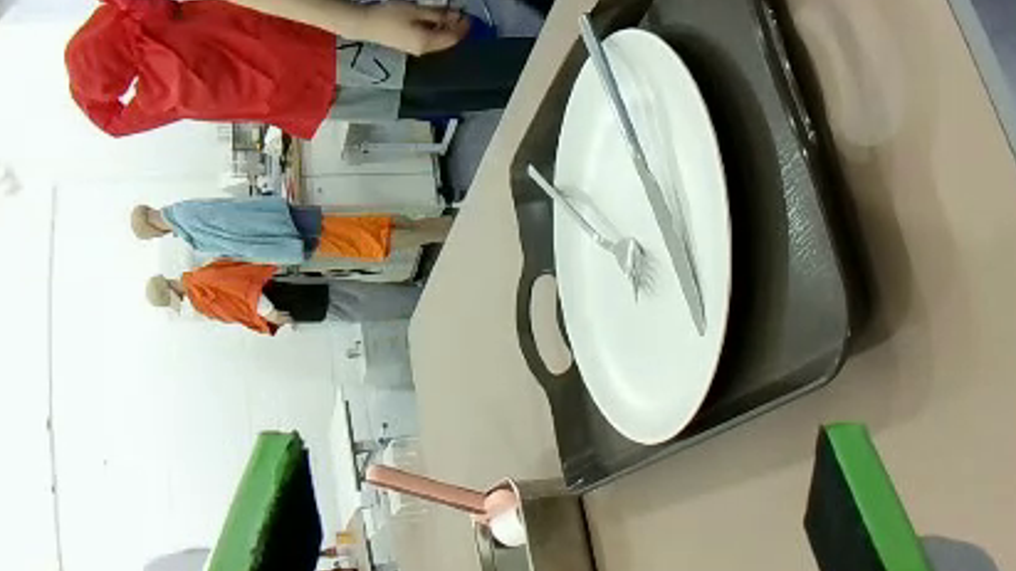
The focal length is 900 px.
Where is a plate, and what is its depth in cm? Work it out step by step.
Location: (646, 364)
Endpoints: (642, 30), (642, 443)
Size in pixels = 443 − 30 = 413 px
Physical size ≈ 25.3 cm
Depth = focal length × physical size ÷ size in pixels = 900 × 25.3 ÷ 413 = 55.1 cm
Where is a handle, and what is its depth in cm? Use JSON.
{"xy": [394, 480], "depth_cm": 75.2}
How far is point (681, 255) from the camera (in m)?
0.511
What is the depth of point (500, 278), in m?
0.916
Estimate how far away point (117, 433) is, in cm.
391.2
